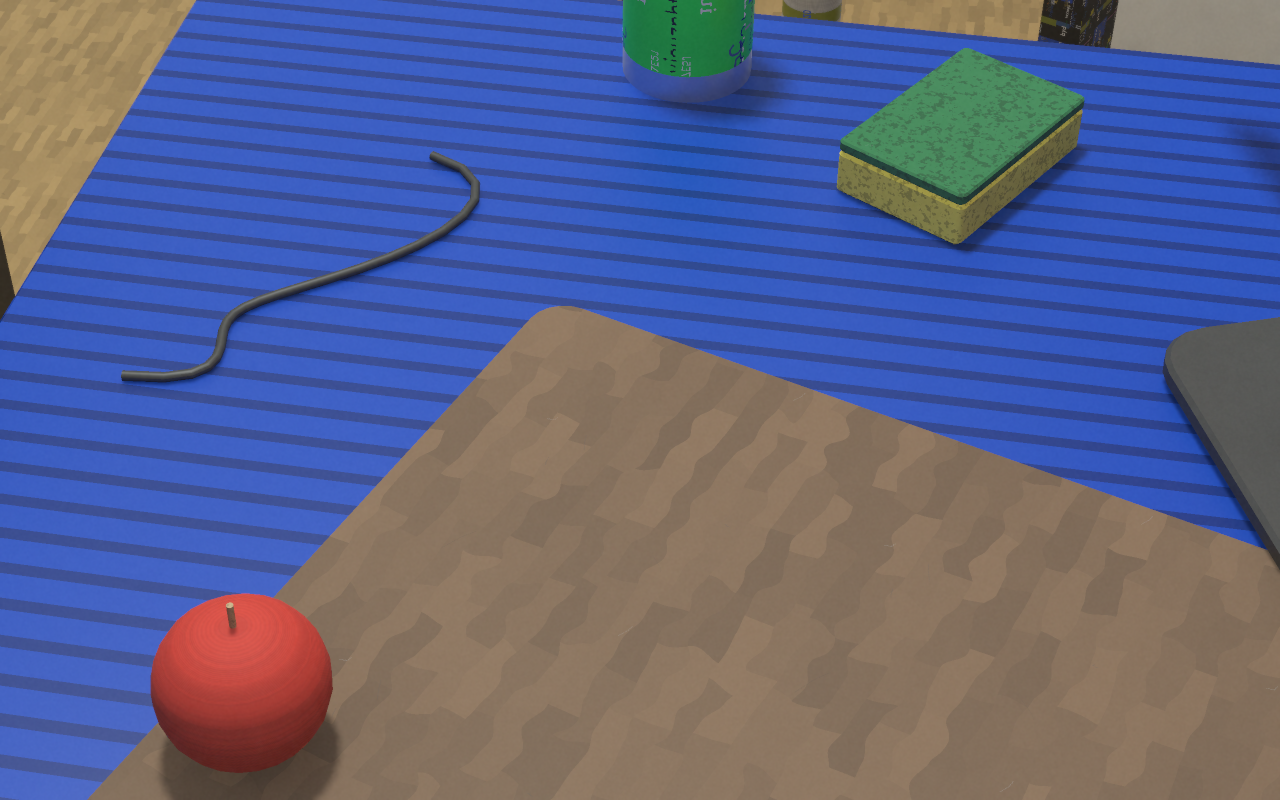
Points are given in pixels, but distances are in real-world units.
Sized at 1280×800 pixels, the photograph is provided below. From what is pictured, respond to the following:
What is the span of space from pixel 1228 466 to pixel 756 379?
0.196m

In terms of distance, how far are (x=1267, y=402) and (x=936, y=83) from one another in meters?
0.243

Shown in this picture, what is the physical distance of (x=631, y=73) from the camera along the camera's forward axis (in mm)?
1104

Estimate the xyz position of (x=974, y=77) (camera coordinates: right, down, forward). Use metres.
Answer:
(0.161, -0.156, 1.063)

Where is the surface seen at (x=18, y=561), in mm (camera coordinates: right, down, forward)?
(-240, 62, 852)

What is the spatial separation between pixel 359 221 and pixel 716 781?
364 millimetres

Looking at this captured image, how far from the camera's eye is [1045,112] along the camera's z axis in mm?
1041

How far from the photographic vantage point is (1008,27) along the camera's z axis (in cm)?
275.7

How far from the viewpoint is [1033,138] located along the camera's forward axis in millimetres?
1025

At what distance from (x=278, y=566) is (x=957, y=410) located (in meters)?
0.289

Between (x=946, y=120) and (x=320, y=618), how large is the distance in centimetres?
39.8

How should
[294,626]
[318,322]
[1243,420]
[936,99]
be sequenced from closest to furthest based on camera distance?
[294,626], [1243,420], [318,322], [936,99]

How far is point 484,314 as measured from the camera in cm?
96.9

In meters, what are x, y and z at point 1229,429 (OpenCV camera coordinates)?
(0.240, 0.012, 0.898)

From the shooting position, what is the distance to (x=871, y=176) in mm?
1020

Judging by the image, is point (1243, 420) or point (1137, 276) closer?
point (1243, 420)

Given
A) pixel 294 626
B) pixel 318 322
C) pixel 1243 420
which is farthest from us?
pixel 318 322

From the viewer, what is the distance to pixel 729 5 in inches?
41.97

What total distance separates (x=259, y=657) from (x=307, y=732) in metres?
0.034

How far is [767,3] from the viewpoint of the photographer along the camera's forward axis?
279.4cm

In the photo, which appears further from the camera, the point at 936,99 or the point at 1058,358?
the point at 936,99

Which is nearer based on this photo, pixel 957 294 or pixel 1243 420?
pixel 1243 420

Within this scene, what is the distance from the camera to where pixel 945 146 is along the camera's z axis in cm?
101.9
